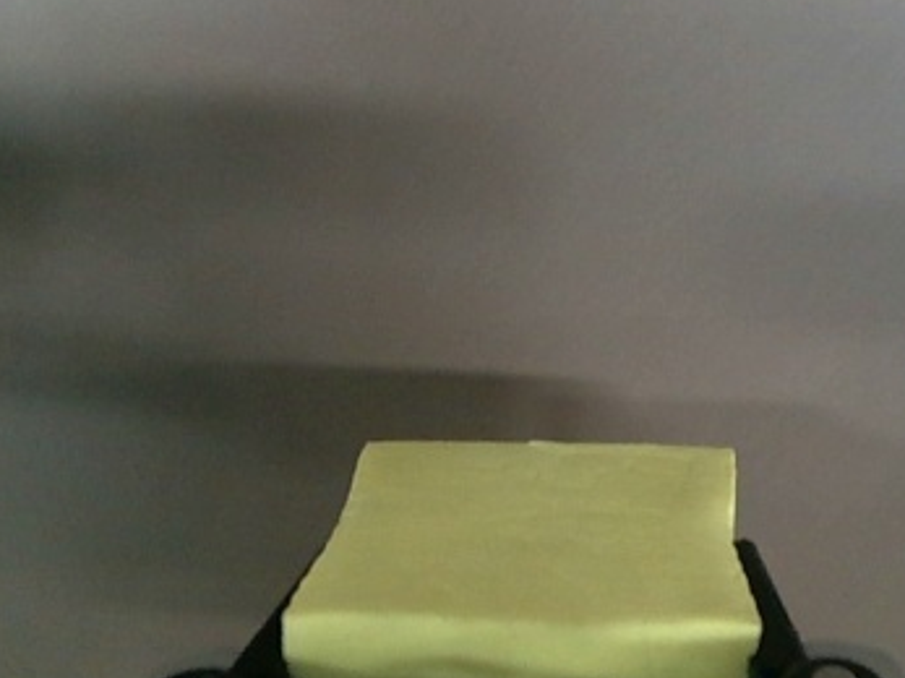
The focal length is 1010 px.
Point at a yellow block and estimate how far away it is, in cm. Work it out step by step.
Pixel: (522, 627)
Opposite edges: (285, 638), (757, 638)
Span in the image = 757 − 285 = 472 px
Physical span ≈ 5.7 cm
Distance = focal length × physical span / span in the image = 1010 × 5.7 / 472 = 12.2 cm
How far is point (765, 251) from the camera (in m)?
0.235
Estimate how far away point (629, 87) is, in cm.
23.0
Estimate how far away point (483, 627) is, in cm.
12.1
